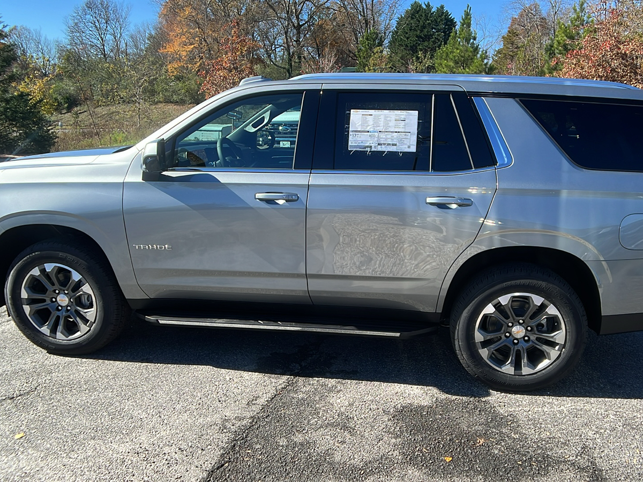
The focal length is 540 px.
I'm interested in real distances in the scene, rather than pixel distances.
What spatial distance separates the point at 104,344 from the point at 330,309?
1.68 m

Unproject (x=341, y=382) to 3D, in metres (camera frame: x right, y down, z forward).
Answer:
(0.14, 0.96, 3.62)

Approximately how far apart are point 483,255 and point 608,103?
126 cm

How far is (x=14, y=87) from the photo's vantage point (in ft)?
55.8

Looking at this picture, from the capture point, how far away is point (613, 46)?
17860 mm

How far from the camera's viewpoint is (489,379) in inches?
135

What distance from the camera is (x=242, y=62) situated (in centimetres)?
2907

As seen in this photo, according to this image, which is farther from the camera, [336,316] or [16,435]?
[336,316]

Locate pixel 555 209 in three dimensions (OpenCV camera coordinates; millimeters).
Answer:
(1433, -195, 3193)

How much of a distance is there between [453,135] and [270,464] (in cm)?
222

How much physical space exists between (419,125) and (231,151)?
4.29 feet

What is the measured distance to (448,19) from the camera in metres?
43.6

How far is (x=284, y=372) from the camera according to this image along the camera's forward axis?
12.4ft

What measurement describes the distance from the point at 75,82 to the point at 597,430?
28985 millimetres

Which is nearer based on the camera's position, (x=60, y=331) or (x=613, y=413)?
(x=613, y=413)

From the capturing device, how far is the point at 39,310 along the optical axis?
13.2ft

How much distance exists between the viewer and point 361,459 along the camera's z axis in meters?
2.81

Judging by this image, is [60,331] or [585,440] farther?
[60,331]

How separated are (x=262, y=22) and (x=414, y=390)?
3755 cm

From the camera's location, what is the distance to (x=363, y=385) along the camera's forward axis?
11.7 feet

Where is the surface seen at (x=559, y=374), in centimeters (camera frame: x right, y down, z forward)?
(154, 86, 337)
